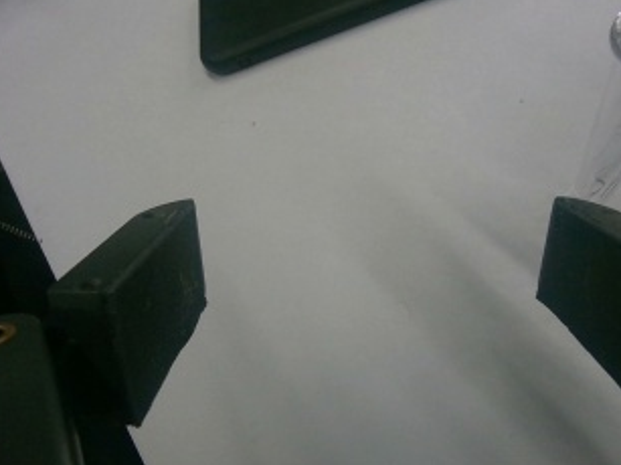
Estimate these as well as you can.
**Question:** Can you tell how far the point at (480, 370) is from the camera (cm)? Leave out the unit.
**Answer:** 12.8

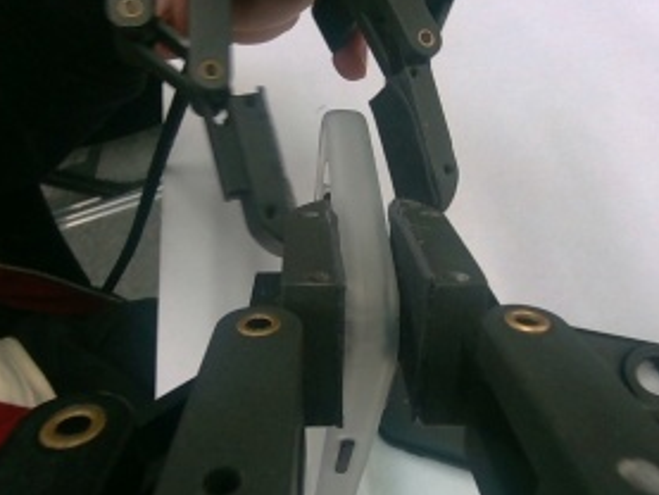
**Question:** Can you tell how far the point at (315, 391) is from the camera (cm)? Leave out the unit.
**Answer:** 8.0

